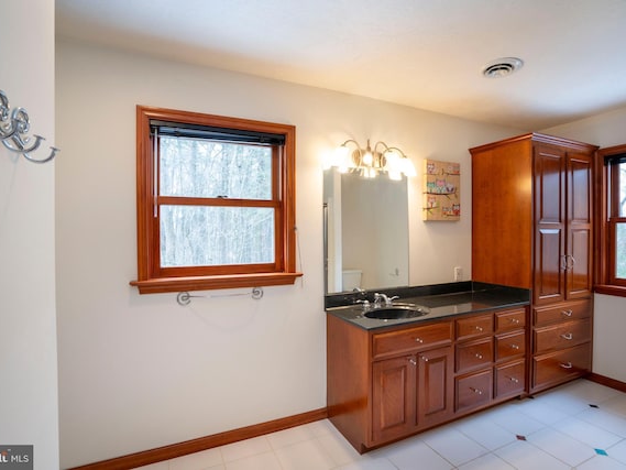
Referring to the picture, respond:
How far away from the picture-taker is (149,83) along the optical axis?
1.81 meters

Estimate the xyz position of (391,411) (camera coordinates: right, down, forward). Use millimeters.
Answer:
(488, 1104, 1890)

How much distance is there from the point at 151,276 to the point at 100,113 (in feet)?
3.23

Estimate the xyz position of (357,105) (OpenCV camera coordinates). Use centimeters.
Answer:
(35, -103, 240)

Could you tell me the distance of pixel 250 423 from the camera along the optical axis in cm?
204

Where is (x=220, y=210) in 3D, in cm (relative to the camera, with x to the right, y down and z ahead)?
(-63, -17, 204)

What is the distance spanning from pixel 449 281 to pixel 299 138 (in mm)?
1897

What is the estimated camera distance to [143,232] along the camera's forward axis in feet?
5.85

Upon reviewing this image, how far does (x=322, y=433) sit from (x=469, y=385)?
110cm

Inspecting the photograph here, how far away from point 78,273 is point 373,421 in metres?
1.93

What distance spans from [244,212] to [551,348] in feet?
9.26

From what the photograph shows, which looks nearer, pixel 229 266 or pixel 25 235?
pixel 25 235

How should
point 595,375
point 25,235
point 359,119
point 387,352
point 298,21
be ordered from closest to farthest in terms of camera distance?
point 25,235 → point 298,21 → point 387,352 → point 359,119 → point 595,375

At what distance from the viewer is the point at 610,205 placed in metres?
2.83

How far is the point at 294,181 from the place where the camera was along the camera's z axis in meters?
2.15

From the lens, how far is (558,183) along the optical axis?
259 cm

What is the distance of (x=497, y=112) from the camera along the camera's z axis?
110 inches

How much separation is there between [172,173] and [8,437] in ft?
5.06

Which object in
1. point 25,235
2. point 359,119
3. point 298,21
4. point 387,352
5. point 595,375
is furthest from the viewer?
point 595,375

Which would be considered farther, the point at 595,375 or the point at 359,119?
the point at 595,375

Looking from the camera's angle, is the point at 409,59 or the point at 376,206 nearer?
the point at 409,59

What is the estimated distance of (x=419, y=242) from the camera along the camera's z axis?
106 inches

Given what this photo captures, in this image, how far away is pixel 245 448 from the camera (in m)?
1.93
